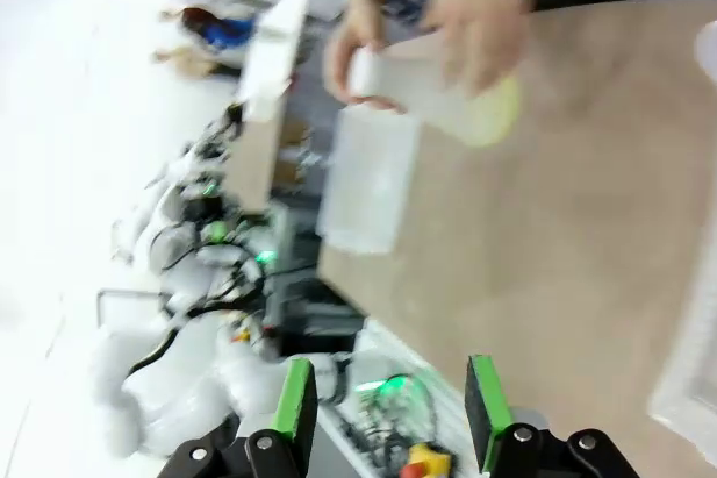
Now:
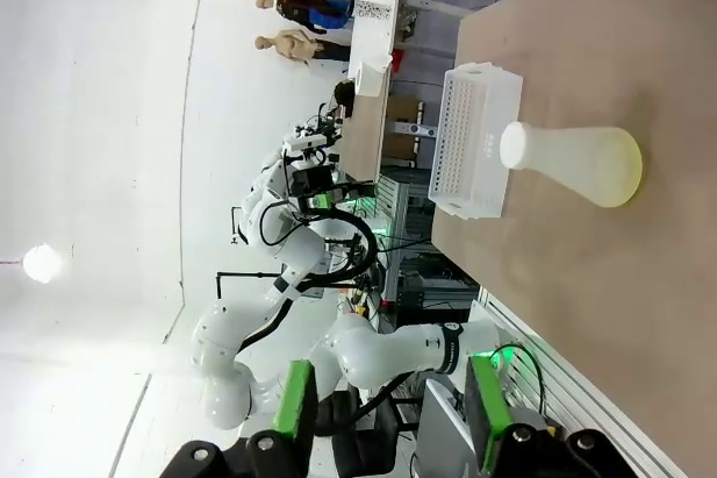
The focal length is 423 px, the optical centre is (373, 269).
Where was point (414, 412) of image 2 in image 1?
hidden
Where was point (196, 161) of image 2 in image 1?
[84, 175]
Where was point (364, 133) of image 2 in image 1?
[256, 157]
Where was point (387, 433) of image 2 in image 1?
hidden
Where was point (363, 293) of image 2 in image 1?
[246, 317]
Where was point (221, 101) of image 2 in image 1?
[113, 114]
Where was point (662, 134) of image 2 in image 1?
[559, 180]
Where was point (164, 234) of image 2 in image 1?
[48, 250]
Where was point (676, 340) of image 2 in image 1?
[569, 372]
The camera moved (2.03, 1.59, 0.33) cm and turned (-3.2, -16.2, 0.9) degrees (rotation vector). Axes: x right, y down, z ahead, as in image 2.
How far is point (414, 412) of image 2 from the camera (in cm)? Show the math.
Same point in image 1: hidden, so can't triangulate
Depth by eye ≈ 302.4 cm
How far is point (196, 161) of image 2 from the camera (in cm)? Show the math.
Same point in image 1: (84, 175)
Lens distortion: too large to triangulate
Depth by eye ≈ 459.9 cm
